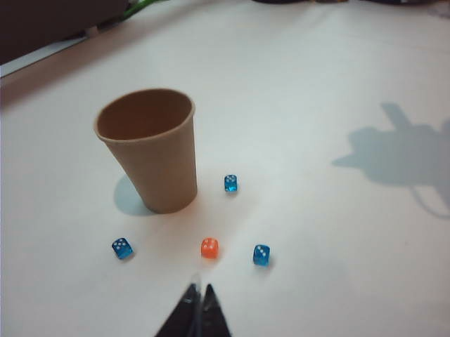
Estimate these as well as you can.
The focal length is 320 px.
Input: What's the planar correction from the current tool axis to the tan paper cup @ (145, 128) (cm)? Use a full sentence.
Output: The in-plane displacement from the gripper axis to the tan paper cup @ (145, 128) amounts to 7.0 cm left and 2.8 cm down.
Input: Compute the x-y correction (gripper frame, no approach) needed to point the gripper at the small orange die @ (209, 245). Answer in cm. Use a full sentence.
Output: To center the small orange die @ (209, 245) on the tool axis, the gripper moves 0.8 cm left and 9.3 cm down.
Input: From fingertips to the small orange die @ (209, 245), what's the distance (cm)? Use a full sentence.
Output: The Euclidean distance from the gripper fingertips to the small orange die @ (209, 245) is 15.5 cm.
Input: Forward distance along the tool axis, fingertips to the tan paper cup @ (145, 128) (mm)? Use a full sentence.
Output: The remaining forward travel before the fingers are even with the tan paper cup @ (145, 128) is 206 mm.
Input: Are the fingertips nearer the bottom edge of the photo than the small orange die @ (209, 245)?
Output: Yes.
